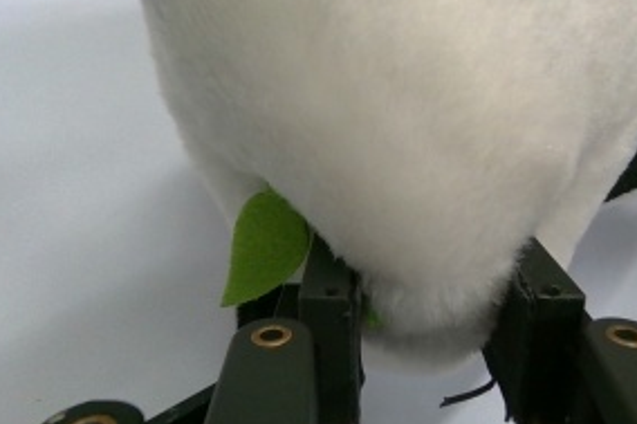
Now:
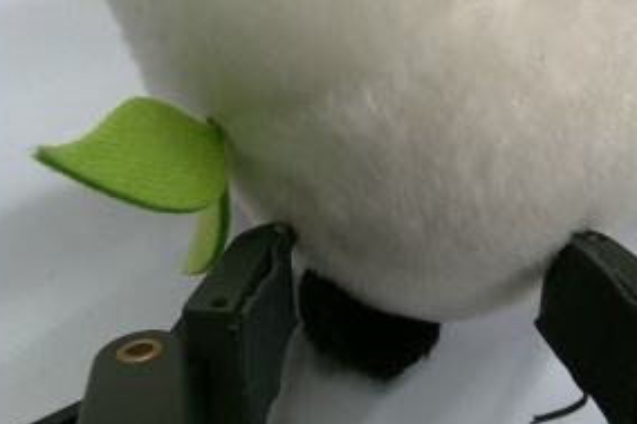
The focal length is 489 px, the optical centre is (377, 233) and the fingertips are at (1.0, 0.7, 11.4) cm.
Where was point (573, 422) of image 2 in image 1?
[475, 405]
